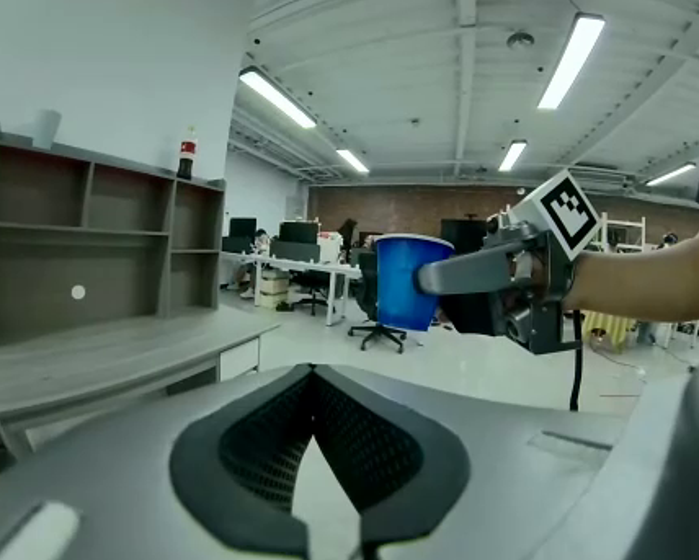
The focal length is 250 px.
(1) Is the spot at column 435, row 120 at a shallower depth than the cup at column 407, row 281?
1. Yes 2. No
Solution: 2
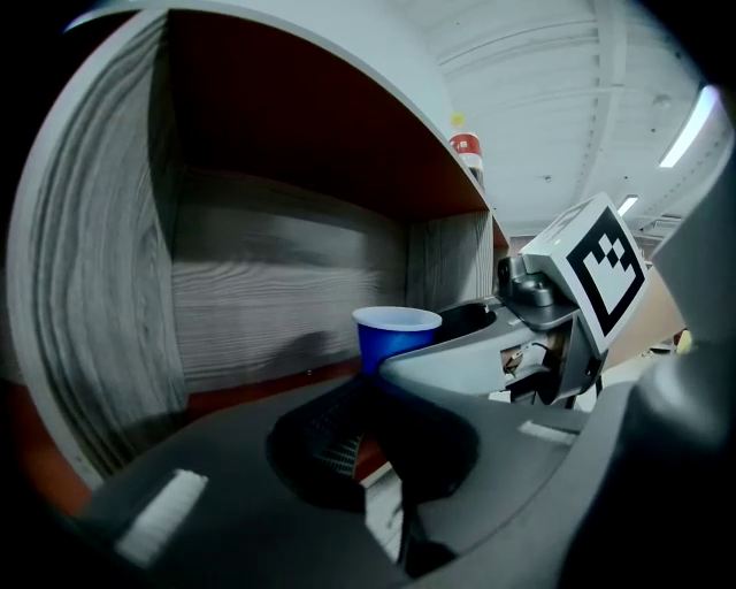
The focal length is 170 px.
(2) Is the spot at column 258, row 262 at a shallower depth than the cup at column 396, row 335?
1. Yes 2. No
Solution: 2
